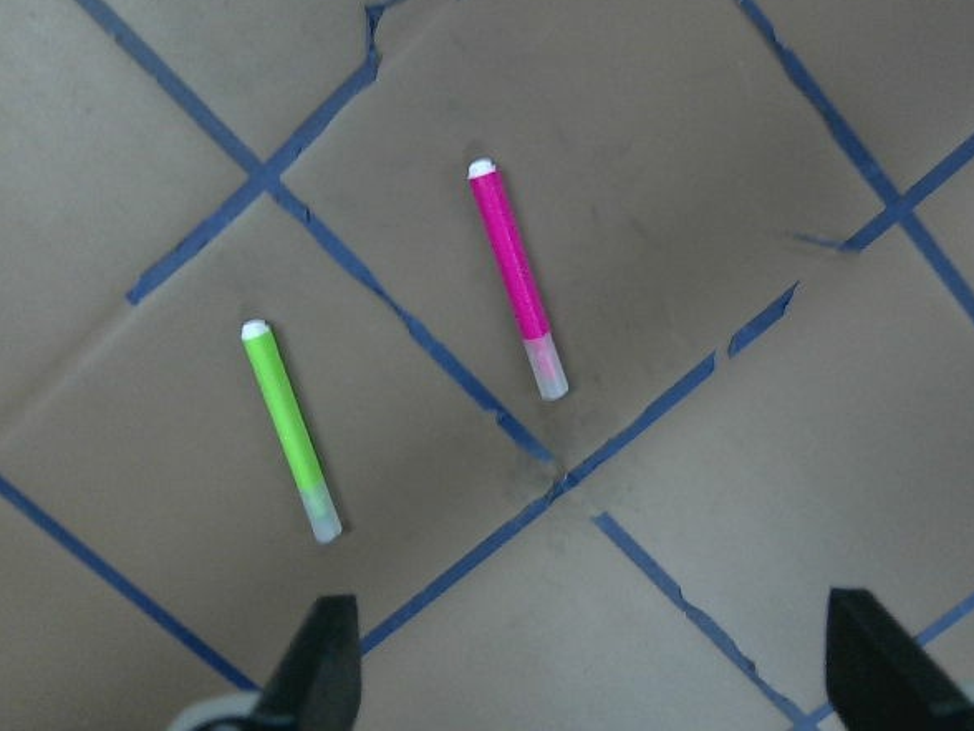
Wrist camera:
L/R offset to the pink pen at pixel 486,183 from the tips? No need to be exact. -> 0.04 m left
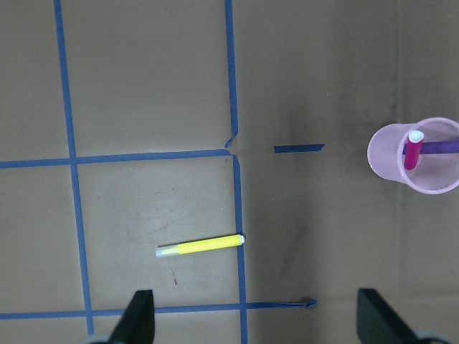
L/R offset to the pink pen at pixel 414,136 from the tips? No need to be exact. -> 0.19 m right
